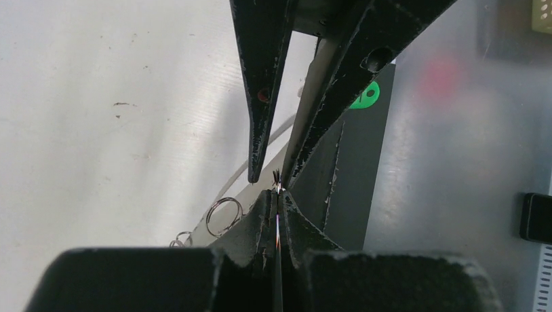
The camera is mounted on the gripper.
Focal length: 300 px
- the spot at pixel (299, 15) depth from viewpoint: 5in
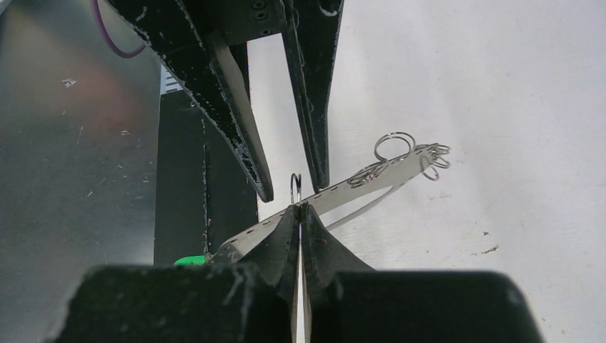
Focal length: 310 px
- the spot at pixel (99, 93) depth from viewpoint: 17in
